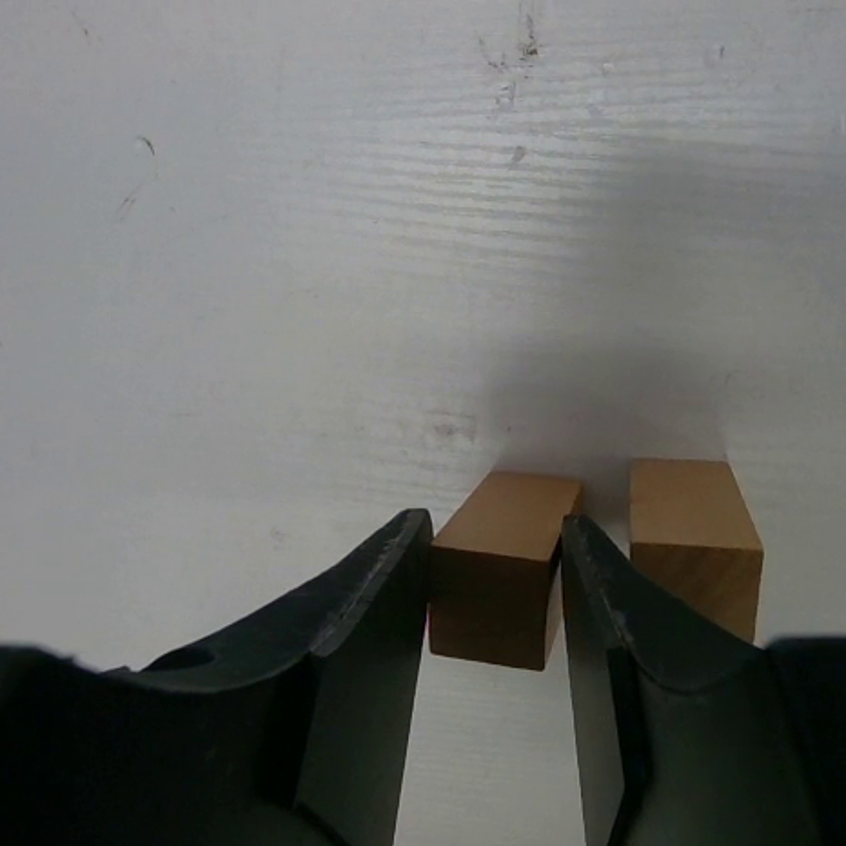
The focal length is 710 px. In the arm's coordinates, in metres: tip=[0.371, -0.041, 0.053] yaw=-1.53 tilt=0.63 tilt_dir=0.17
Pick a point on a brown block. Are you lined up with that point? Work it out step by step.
Brown block: at (496, 609)
Going straight down, the gripper lands at: (496, 528)
Error right in the picture ≈ 0.002 m
Error up in the picture ≈ -0.012 m
Picture right, in the arm's axes = (cos(yaw), sin(yaw)) = (cos(-1.53), sin(-1.53)) = (0.041, -0.999)
Picture up, in the arm's axes = (-sin(yaw), cos(yaw)) = (0.999, 0.041)
Move = error right * picture right + error up * picture up = 0.002 * (0.041, -0.999) + (-0.012) * (0.999, 0.041) = (-0.012, -0.002) m
New position = tip + move = (0.371, -0.041) + (-0.012, -0.002) = (0.359, -0.043) m
Length of the move = sqrt((-0.012)^2 + (-0.002)^2) = 0.012 m
Lined up (within 0.02 m)? 0.012 < 0.02, so yes
